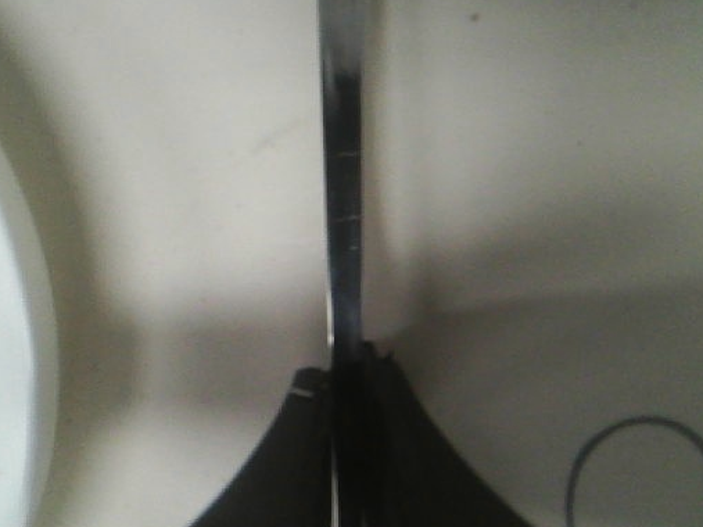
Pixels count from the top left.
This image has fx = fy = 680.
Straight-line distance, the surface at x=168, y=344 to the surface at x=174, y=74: 52 mm.
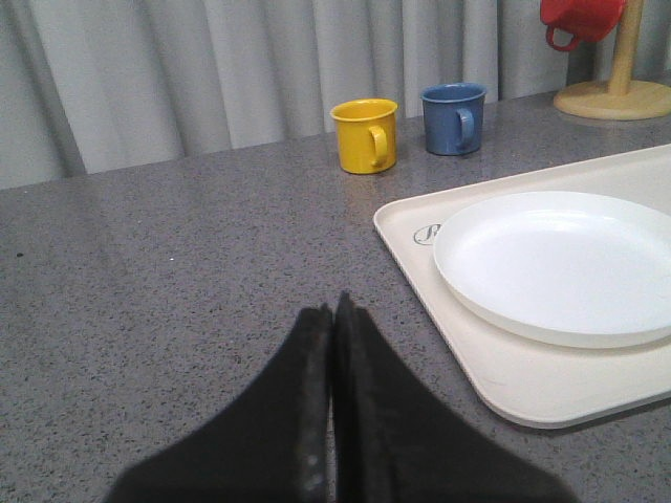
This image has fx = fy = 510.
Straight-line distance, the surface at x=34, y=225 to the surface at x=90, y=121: 169 mm.
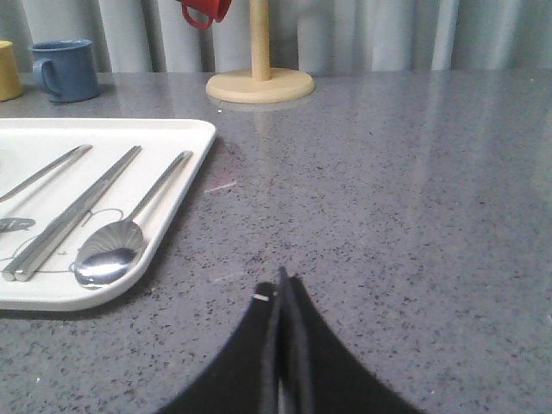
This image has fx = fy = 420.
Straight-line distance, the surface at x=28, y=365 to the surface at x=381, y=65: 609 mm.
